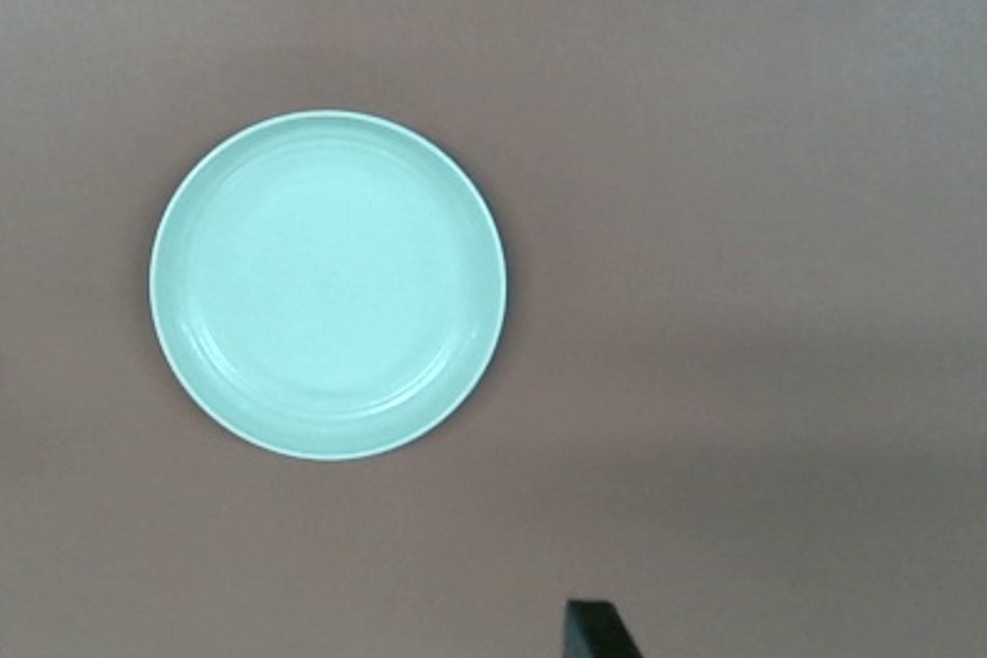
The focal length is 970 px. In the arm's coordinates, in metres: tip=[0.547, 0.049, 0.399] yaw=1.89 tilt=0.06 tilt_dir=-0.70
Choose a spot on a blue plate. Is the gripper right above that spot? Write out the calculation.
Blue plate: at (327, 290)
Where the gripper would land: (363, 272)
Offset right in the picture ≈ -0.021 m
Offset up in the picture ≈ -0.011 m
Picture right, in the arm's axes = (cos(yaw), sin(yaw)) = (cos(1.89), sin(1.89)) = (-0.314, 0.949)
Picture up, in the arm's axes = (-sin(yaw), cos(yaw)) = (-0.949, -0.314)
Move = offset right * picture right + offset up * picture up = -0.021 * (-0.314, 0.949) + (-0.011) * (-0.949, -0.314) = (0.017, -0.016) m
Goal = tip + move = (0.547, 0.049) + (0.017, -0.016) = (0.564, 0.033) m
Length of the move = sqrt(0.017^2 + (-0.016)^2) = 0.023 m
Lined up (within 0.02 m)? 0.023 >= 0.02, so no
